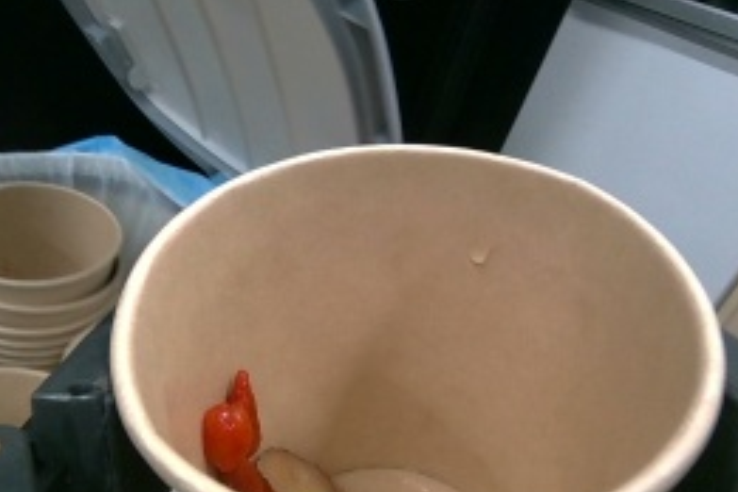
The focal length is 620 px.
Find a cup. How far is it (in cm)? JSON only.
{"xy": [422, 366], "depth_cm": 13.9}
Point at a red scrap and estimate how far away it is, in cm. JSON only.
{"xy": [230, 436], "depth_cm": 9.5}
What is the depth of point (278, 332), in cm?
11.9
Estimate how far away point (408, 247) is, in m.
0.119
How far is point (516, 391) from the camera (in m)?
0.121
